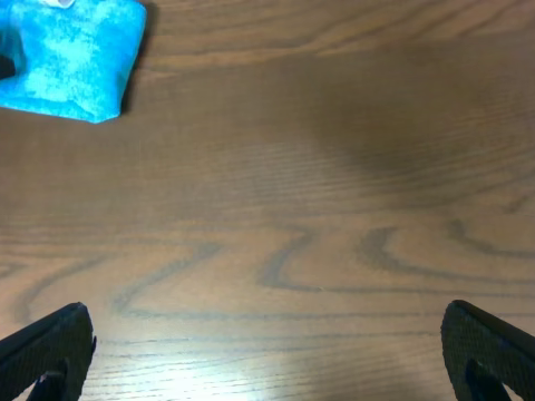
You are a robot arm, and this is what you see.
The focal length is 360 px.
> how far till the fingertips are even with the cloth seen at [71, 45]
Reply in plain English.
Projected onto the approach axis, the distance from the fingertips to the cloth seen at [71, 45] comes to 299 millimetres.
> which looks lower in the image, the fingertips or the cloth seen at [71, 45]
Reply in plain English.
In the image, the fingertips appear lower than the cloth seen at [71, 45].
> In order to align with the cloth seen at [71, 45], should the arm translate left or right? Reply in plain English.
Horizontally, the cloth seen at [71, 45] is offset from the gripper to the left.
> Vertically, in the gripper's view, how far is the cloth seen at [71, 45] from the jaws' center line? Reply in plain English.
The gripper-frame vertical offset from the gripper line to the cloth seen at [71, 45] comes out to 63 millimetres up.
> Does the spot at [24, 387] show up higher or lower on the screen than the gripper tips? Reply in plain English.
In the picture, the spot at [24, 387] appears lower than the gripper tips.
